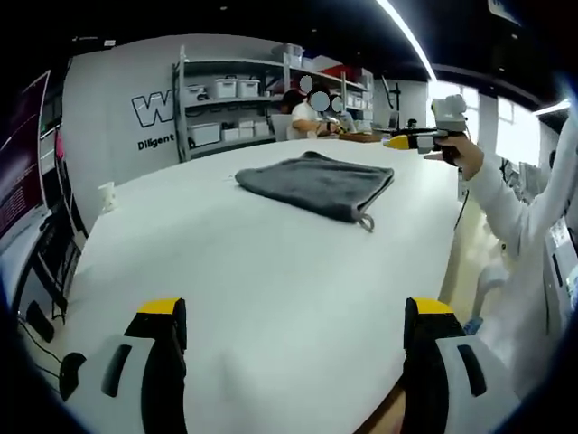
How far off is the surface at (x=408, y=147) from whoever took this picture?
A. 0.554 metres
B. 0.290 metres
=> B. 0.290 metres
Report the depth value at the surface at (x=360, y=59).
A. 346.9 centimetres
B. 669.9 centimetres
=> A. 346.9 centimetres
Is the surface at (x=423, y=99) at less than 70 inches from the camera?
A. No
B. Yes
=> A. No
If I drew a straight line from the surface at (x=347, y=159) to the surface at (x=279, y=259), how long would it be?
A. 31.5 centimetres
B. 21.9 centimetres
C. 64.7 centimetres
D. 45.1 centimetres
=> C. 64.7 centimetres
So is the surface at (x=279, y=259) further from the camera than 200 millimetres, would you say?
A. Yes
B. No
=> A. Yes
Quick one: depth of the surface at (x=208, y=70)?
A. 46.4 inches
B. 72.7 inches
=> B. 72.7 inches
